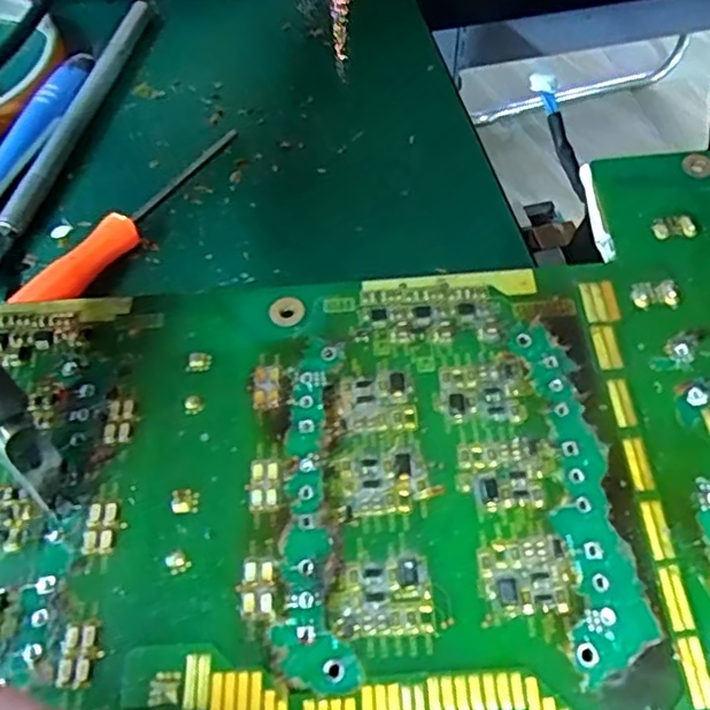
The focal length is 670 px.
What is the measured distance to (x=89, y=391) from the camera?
0.447 ft

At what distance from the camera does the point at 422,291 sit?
0.144 meters

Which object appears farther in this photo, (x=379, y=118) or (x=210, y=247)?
(x=379, y=118)

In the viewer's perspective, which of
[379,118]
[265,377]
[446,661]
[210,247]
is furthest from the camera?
[379,118]

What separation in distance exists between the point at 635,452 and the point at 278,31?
0.689 feet

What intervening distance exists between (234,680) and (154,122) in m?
0.189

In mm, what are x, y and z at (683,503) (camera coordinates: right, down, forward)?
(58, 26, 117)

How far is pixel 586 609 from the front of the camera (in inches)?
4.29

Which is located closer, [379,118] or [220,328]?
[220,328]

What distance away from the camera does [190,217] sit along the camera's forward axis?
0.682ft

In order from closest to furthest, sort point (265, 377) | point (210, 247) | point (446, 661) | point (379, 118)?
point (446, 661), point (265, 377), point (210, 247), point (379, 118)

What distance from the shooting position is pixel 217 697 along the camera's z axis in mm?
105

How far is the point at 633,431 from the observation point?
12.5 centimetres

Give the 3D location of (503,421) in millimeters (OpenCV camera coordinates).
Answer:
(28, 13, 127)

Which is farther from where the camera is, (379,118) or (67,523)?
(379,118)

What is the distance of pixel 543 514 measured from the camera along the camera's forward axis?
0.118 metres

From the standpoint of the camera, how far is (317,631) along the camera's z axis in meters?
0.110

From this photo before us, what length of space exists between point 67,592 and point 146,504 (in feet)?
0.061

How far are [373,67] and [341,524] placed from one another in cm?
18.5

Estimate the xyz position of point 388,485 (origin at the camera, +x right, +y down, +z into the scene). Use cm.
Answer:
(0.6, 2.4, 12.2)

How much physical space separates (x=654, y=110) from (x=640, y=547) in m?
1.403

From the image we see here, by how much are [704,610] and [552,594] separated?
0.024m

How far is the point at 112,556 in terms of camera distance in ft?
0.387
